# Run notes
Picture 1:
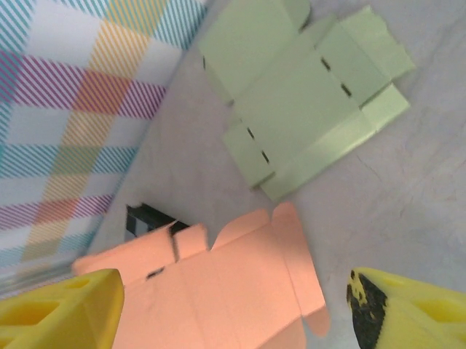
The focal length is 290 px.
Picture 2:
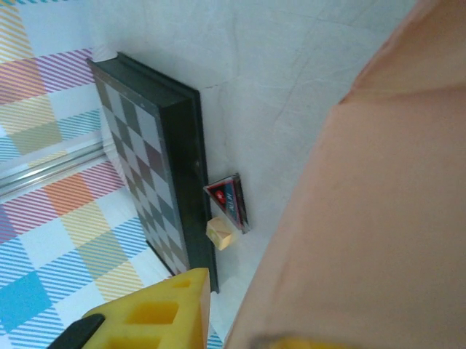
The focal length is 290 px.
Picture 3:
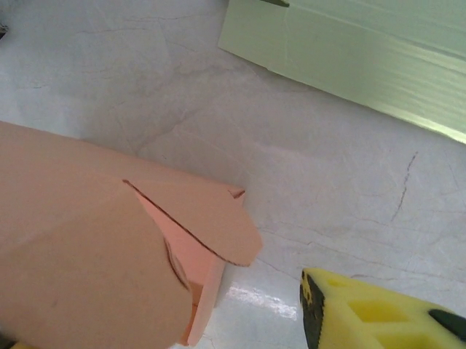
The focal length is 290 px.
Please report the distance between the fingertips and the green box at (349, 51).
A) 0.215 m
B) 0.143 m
B
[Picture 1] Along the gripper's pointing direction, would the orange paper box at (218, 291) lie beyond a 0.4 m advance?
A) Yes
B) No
B
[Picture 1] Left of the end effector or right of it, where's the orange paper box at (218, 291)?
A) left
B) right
A
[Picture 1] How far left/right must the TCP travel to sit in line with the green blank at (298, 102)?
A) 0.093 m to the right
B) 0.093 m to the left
A
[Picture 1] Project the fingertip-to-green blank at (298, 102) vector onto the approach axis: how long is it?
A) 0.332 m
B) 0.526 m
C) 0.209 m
A
